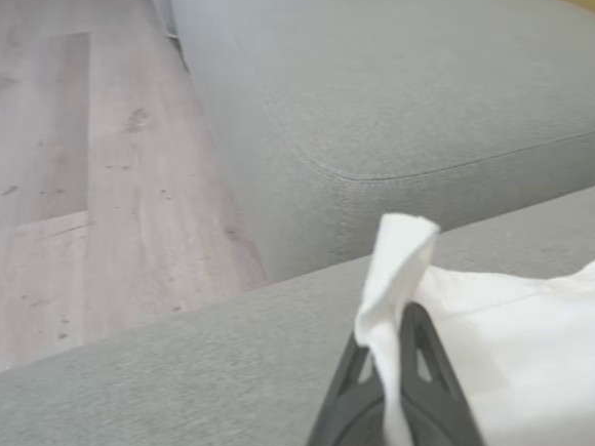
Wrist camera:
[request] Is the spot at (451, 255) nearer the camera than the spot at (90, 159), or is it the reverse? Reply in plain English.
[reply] It looks like the spot at (451, 255) is nearer.
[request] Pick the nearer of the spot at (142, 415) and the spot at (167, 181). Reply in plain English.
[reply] The spot at (142, 415) is in front.
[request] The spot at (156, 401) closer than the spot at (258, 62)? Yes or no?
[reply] yes
